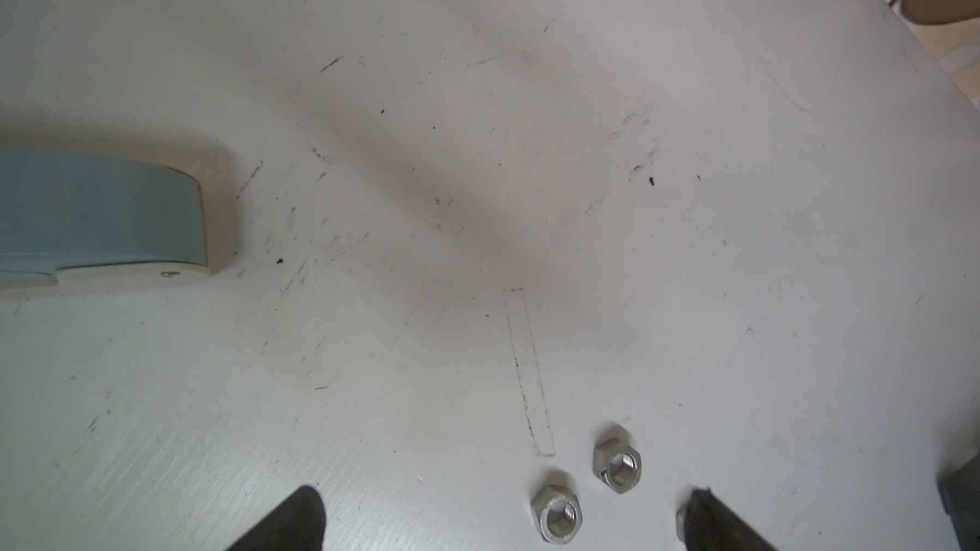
Is the nut at (555, 505) less than 6.6 cm from where the fingers end? (Y/N)
N.
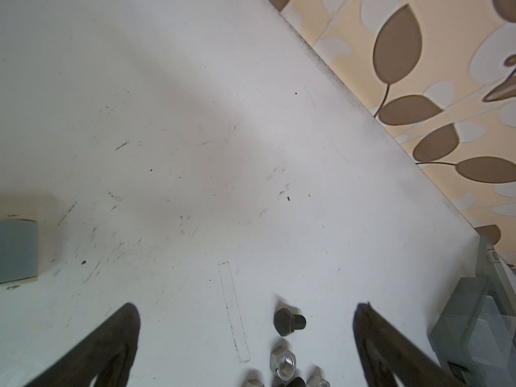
Is the silver nut at (283, 358) less than 30 cm from where the fingers end? (Y/N)
Y.
